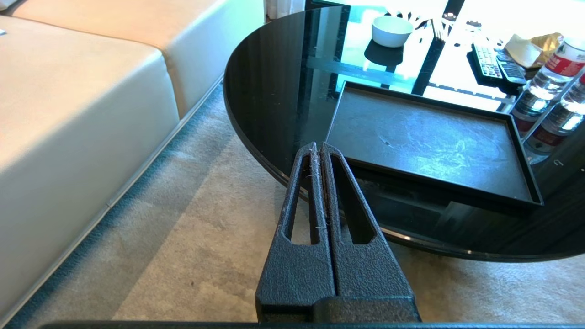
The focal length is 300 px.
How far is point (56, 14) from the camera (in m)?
0.930
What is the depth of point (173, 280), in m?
0.795
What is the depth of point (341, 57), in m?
0.780
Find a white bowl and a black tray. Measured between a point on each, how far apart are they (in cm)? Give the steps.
White bowl: pixel (393, 29), depth ≈ 87.3 cm
Black tray: pixel (441, 144), depth ≈ 55.4 cm
Difference across the image ≈ 37.0 cm
Depth difference = 87.3 - 55.4 = 31.9 cm
Straight-line distance = √(difference across the image² + depth difference²) = √(37.0² + 31.9²) = 48.9 cm
